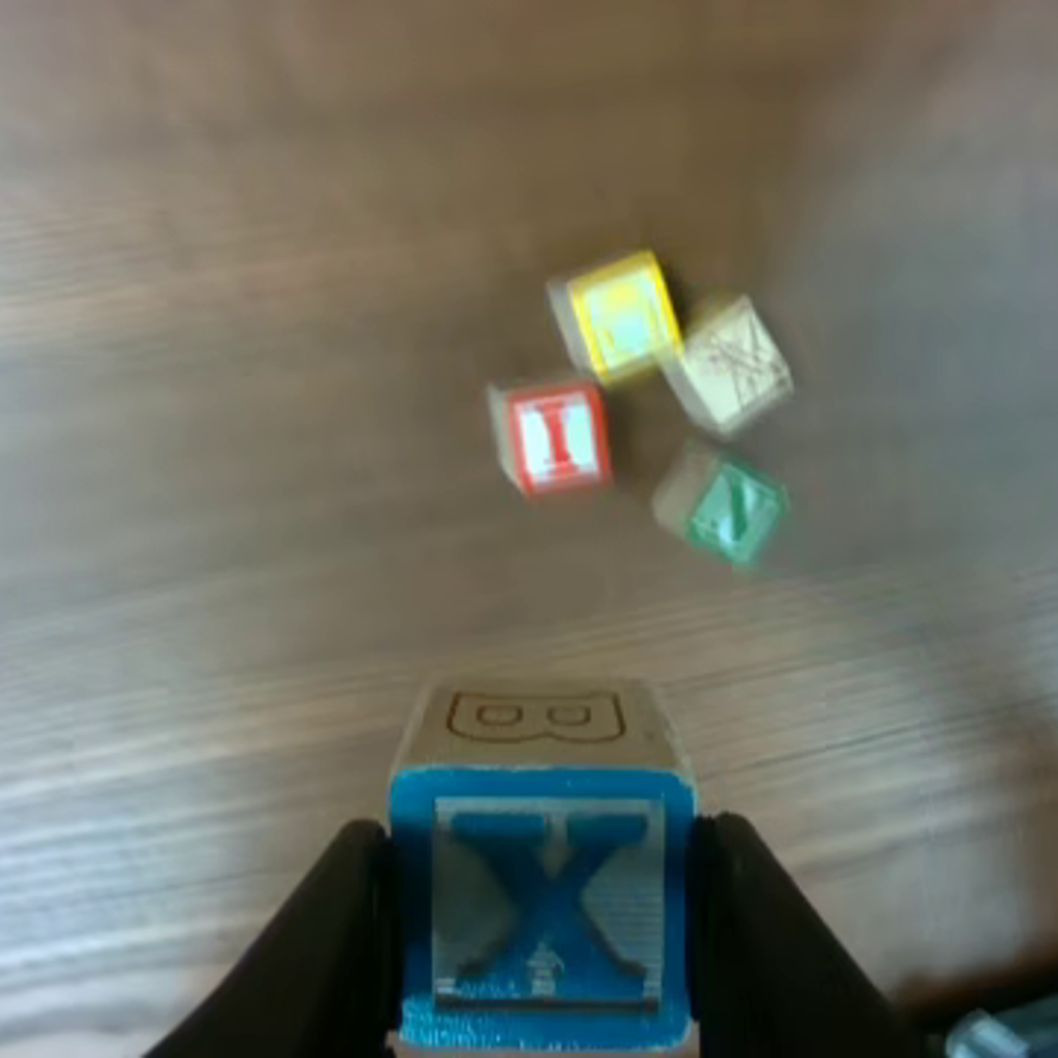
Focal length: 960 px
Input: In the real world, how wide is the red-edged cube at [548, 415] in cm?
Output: around 3.3 cm
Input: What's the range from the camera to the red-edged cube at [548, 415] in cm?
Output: around 29.5 cm
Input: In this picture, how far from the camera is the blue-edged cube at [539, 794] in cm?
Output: around 8.5 cm
